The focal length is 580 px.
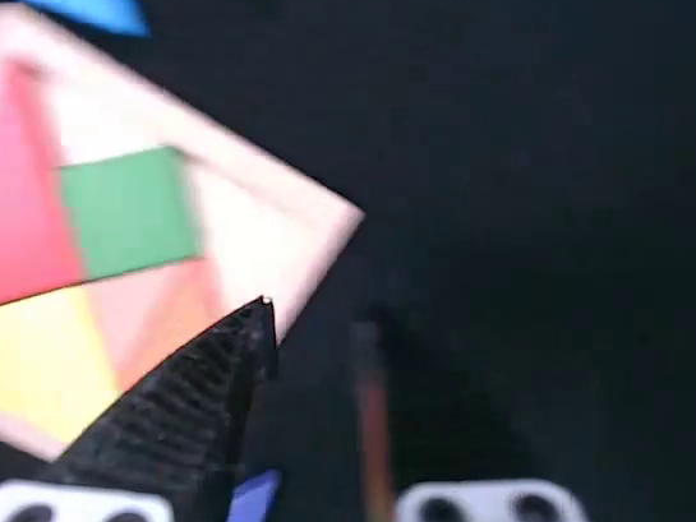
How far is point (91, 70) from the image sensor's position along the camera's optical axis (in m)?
0.163

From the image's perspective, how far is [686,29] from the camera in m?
0.180

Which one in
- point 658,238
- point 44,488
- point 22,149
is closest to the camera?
point 44,488

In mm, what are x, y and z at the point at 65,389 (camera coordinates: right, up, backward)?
(-91, -41, -185)

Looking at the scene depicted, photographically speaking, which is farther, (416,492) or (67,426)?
(67,426)

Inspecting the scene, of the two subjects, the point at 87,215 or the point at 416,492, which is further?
the point at 87,215

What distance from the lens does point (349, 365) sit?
0.201 m

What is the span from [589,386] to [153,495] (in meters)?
0.170

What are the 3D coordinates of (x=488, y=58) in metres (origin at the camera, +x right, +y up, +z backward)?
(0.043, 0.062, -0.178)

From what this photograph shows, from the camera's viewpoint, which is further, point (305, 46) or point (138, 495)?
point (305, 46)

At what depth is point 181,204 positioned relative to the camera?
0.174 m

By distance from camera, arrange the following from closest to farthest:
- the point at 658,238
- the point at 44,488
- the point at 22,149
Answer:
the point at 44,488 → the point at 22,149 → the point at 658,238

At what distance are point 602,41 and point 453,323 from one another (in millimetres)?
100

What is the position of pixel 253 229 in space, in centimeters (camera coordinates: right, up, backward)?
(-2.9, 1.0, -17.7)

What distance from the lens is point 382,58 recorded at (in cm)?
17.6

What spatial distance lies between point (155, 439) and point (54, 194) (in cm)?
10.9

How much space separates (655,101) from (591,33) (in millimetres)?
30

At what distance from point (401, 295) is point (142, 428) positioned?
0.117 meters

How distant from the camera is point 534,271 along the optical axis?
197 millimetres

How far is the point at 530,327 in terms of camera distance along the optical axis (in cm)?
20.2

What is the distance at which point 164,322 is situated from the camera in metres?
0.182

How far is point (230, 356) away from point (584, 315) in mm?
137

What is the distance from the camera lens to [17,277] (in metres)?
0.173
